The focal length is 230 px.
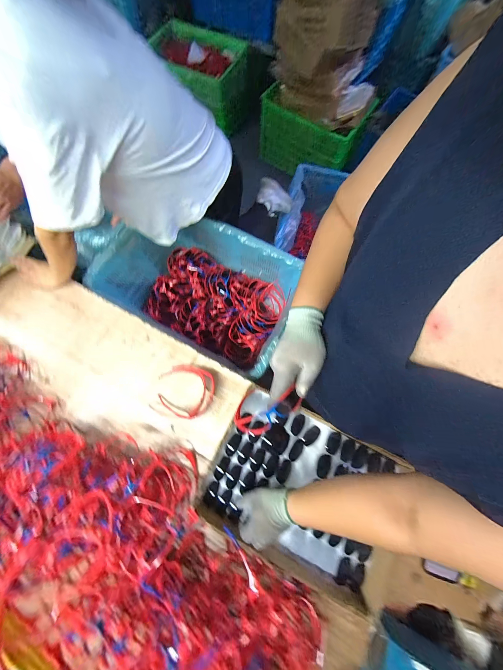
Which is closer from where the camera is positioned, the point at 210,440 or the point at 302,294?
the point at 302,294

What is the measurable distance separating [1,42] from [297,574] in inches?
38.35

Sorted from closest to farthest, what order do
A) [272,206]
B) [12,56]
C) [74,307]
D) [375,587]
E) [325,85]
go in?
[12,56] < [375,587] < [74,307] < [272,206] < [325,85]

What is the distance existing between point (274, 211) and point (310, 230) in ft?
1.63

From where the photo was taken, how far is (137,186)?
54.2 centimetres

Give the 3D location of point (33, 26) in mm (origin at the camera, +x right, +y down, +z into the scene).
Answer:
(-274, -389, 286)

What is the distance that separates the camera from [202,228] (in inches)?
32.96

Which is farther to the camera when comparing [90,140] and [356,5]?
[356,5]

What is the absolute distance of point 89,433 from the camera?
0.59m

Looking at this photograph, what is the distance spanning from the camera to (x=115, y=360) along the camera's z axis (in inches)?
25.75

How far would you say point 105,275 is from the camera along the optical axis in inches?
32.52

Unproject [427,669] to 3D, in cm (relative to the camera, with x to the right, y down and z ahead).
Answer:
(31.0, 59.2, 40.1)

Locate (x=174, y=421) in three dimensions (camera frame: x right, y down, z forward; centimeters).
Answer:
(-20.2, 22.8, 59.7)

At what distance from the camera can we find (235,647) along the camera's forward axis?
0.39 metres

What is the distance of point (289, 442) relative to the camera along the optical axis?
1.897 feet

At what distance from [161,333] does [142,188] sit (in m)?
0.37

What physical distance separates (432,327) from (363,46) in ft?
7.25

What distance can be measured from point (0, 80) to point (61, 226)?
0.23m

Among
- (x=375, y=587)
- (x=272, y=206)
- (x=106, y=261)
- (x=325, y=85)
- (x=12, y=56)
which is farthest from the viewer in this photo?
(x=325, y=85)

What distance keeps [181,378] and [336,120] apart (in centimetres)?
189.5

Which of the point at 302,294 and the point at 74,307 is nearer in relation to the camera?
the point at 302,294

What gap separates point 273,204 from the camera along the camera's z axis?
113.2 centimetres

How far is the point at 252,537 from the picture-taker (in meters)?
0.46
